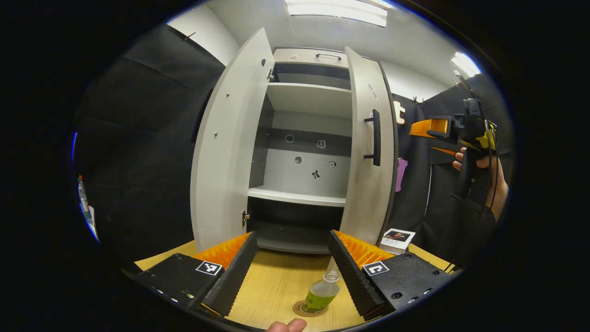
pixel (410, 97)–the tall grey cabinet at (304, 152) distance (inches) = 51
pixel (245, 101)–pixel (407, 96) distance (inches) = 59
pixel (320, 251)–pixel (411, 206) distance (inches) = 39
pixel (349, 164)–pixel (332, 200) distance (inches) = 12
